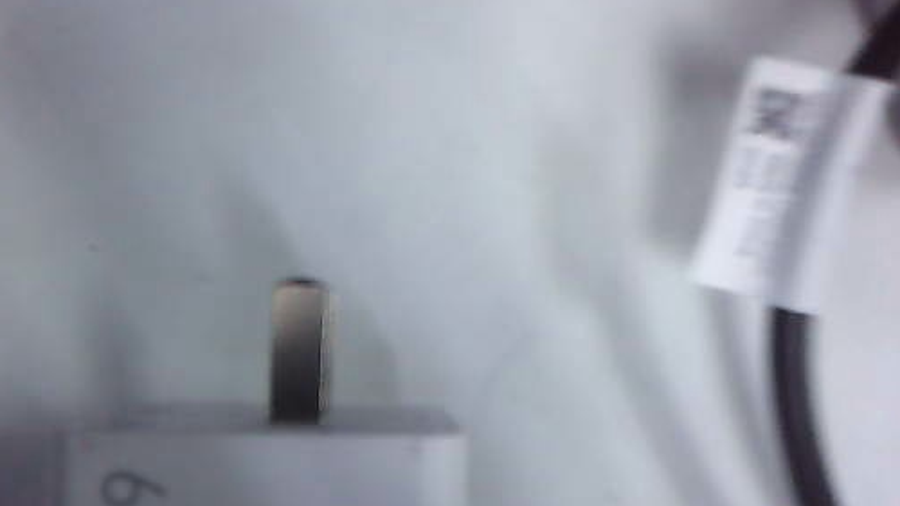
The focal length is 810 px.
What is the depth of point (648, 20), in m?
0.147
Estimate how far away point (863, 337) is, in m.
0.152
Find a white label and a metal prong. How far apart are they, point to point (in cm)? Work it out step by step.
White label: at (803, 119), depth: about 12.0 cm
Metal prong: at (299, 377), depth: about 9.6 cm
Difference across the image: about 8.1 cm
Depth difference = 12.0 - 9.6 = 2.4 cm
Straight-line distance = sqrt(difference across the image^2 + depth difference^2) = sqrt(8.1^2 + 2.4^2) = 8.4 cm
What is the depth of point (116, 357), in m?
0.123
